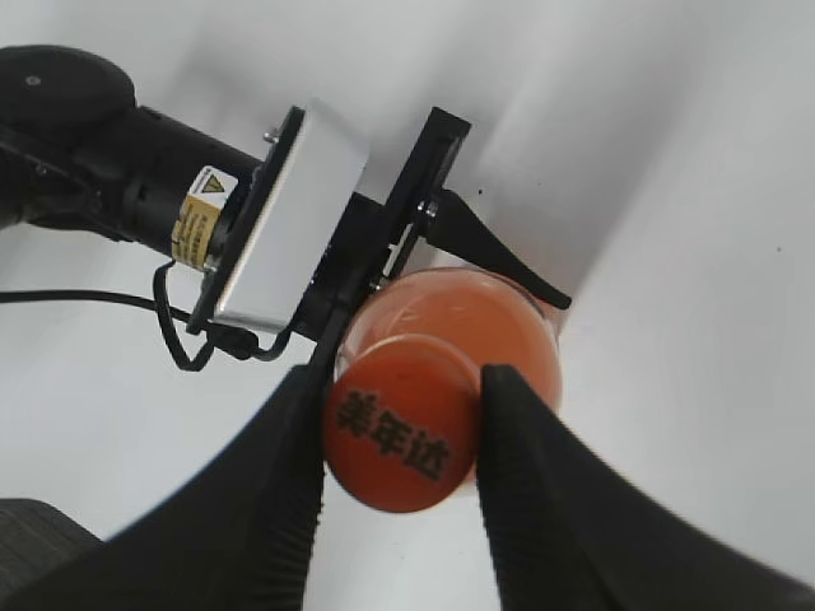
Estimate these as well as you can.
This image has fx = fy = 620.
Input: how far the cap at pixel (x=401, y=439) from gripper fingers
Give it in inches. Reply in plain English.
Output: 0.5 inches in a straight line.
